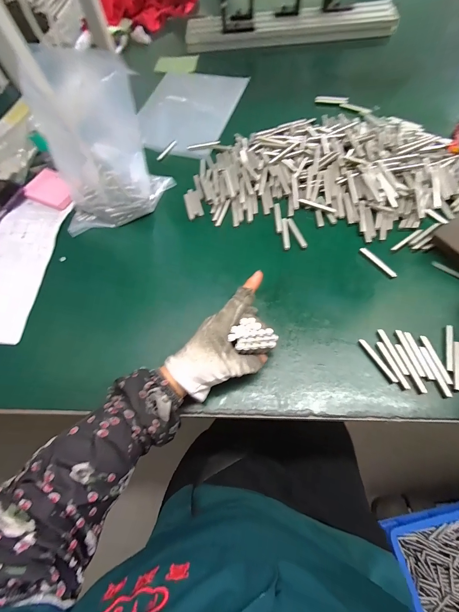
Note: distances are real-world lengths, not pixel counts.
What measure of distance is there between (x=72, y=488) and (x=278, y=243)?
14.65 inches

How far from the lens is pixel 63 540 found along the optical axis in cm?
23.3

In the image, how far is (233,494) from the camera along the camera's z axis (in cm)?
41.9

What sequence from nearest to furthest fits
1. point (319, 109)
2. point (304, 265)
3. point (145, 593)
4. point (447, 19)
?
point (145, 593) < point (304, 265) < point (319, 109) < point (447, 19)

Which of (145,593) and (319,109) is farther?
(319,109)

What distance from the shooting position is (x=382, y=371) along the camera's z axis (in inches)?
13.06

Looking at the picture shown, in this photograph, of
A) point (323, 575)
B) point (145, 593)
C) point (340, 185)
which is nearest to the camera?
point (145, 593)

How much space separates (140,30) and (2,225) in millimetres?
676

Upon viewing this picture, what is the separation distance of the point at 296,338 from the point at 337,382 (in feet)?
0.223

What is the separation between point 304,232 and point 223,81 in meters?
0.462

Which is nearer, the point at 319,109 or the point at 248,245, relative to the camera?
the point at 248,245

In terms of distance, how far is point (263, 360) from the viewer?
321 mm

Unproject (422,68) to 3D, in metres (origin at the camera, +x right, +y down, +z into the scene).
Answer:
(0.476, -0.586, 0.702)

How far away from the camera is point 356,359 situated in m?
0.340

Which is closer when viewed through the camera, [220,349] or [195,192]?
[220,349]

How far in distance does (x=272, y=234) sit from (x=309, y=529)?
0.397 metres

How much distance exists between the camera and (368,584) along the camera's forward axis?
248 mm

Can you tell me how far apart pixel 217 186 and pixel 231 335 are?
29.2 cm

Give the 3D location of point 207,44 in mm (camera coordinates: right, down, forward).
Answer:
(-56, -658, 716)

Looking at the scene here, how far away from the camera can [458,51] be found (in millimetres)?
696

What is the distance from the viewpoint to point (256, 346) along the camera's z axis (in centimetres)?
30.0

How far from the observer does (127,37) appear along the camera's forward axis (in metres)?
0.760

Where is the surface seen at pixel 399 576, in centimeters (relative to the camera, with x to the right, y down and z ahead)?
(21.1, 33.7, 35.3)
